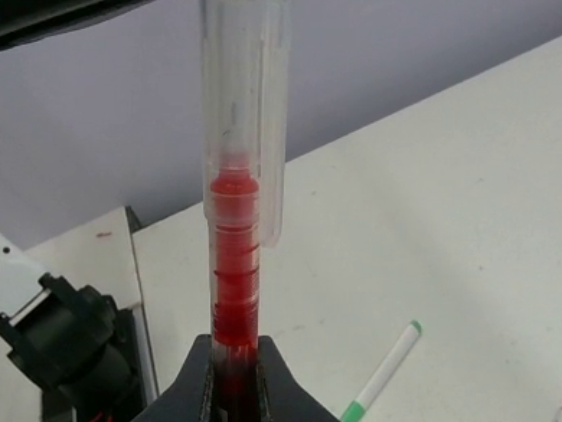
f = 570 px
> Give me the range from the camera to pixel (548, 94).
Measured from the camera, pixel (548, 94) is 0.687 m away.
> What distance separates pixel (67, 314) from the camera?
The depth of pixel (67, 314) is 0.440 m.
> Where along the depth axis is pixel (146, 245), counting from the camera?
Pixel (146, 245) has a depth from the camera of 0.702 m.
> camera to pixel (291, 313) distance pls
Pixel (291, 313) is at a depth of 0.552 m.
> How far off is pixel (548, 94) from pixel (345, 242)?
Pixel (548, 94) lies at a distance from pixel (345, 242) of about 0.305 m.
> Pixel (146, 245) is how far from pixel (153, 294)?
A string stretched from pixel (153, 294) to pixel (146, 245) would measure 0.091 m.
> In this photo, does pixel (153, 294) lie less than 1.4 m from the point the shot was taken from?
yes
